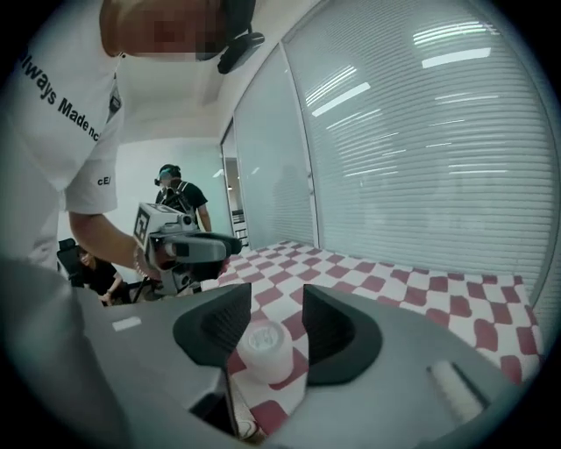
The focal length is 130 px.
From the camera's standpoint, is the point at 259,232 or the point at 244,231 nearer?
the point at 259,232

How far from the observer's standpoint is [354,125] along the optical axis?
474 mm

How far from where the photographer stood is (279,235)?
1120mm

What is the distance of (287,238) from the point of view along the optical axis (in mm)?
1026

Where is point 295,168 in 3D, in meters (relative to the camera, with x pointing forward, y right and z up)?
(0.821, 0.116, 0.341)

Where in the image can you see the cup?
(262, 346)

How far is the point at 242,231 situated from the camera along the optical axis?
120.40 inches

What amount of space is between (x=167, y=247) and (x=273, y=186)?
101.6 centimetres

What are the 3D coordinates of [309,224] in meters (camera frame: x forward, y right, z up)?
(0.800, 0.195, -0.021)

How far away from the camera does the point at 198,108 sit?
221.5 centimetres

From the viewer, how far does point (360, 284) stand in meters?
0.36

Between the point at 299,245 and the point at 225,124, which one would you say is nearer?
the point at 299,245

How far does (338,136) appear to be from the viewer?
551 mm

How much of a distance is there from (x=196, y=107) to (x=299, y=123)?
10.513 feet

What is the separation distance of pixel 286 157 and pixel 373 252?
2.581 ft

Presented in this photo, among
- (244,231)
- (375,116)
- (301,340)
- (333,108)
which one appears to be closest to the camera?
(301,340)

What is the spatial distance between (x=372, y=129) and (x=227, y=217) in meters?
2.71

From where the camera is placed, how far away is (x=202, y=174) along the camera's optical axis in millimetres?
2358
